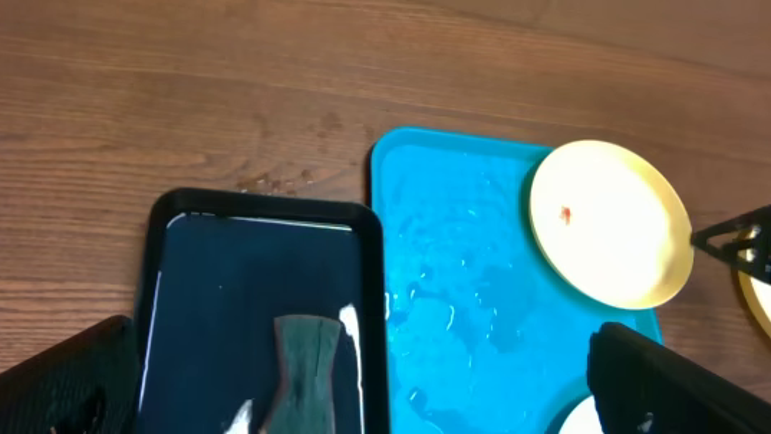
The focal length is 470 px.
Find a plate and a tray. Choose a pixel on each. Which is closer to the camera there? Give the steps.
Plate: pixel (608, 210), depth ≈ 52.1 cm
Tray: pixel (493, 324), depth ≈ 43.2 cm
Compare the depths: 43.2 < 52.1
Answer: tray
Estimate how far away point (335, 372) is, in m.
0.373
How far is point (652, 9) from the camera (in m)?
0.617
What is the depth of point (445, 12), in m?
0.605
